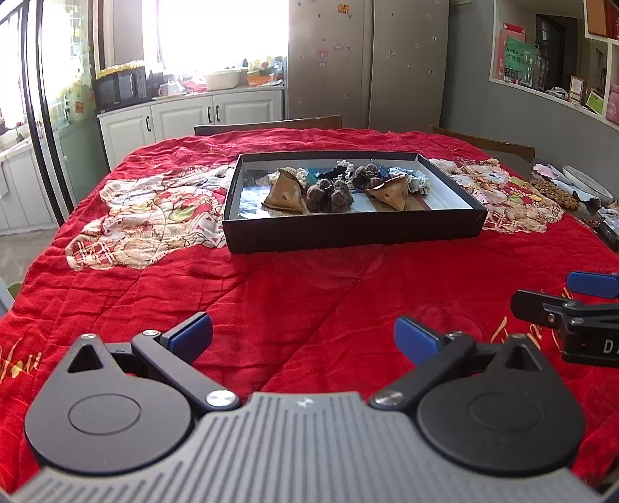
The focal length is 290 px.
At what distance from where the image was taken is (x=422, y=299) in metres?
0.25

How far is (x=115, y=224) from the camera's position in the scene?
35.1 cm

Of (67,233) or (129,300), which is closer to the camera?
(129,300)

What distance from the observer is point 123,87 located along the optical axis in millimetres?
1474

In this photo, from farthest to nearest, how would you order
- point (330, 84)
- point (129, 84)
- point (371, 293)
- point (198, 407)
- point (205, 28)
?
point (205, 28) > point (129, 84) > point (330, 84) > point (371, 293) > point (198, 407)

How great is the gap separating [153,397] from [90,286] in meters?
0.28

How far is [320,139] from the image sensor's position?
0.66 m

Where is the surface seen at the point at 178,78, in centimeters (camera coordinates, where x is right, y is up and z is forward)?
(-93.8, 122.6, 170.3)

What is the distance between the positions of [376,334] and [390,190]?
0.21 m

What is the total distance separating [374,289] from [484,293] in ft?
0.39

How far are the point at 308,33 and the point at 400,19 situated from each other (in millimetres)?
521

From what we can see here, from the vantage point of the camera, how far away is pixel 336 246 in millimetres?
316

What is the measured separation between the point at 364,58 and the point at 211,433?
1642 millimetres

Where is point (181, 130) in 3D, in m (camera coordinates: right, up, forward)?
(-0.856, 0.788, 1.726)

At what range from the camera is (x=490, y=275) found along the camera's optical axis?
0.28m

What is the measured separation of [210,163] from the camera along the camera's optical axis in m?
0.53

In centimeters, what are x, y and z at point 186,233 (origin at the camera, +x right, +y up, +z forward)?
(-14.8, 1.5, 33.4)

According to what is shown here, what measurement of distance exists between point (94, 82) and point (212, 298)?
223.5cm

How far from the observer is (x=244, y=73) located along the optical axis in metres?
1.76

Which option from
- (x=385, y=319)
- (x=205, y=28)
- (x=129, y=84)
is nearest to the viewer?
(x=385, y=319)

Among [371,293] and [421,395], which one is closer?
[421,395]

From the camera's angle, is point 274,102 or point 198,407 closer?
point 198,407

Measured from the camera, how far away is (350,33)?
3.902 ft
